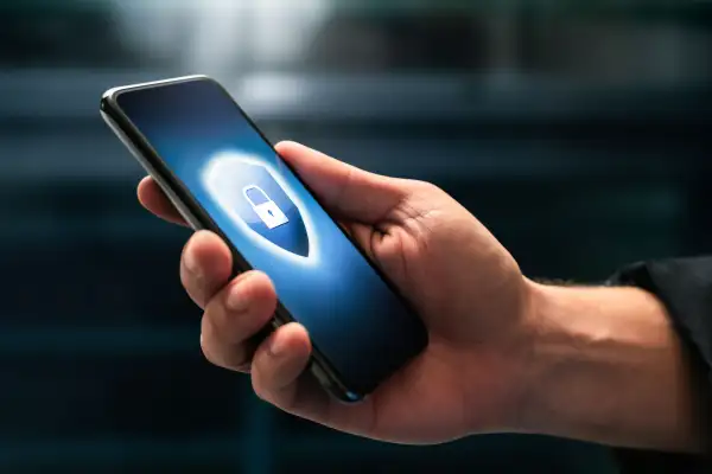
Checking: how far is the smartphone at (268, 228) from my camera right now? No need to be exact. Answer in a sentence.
The smartphone at (268, 228) sits 42 centimetres from the camera.

